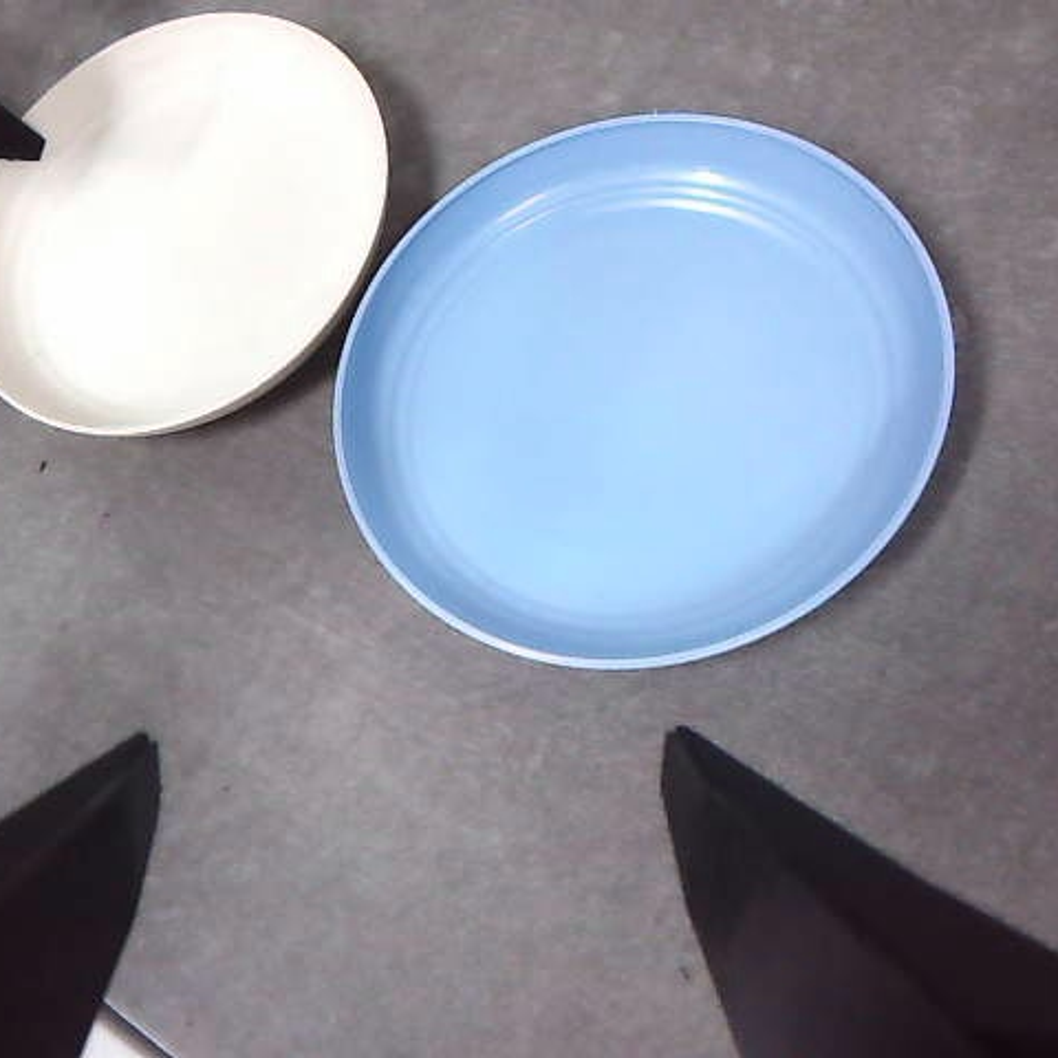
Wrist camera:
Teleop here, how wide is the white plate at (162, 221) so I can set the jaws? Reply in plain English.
My estimate is 0.198 m.
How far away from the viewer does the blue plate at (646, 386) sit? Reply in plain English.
The blue plate at (646, 386) sits about 0.344 m away.
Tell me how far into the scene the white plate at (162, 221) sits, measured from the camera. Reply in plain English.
Roughly 0.440 m from the viewpoint.
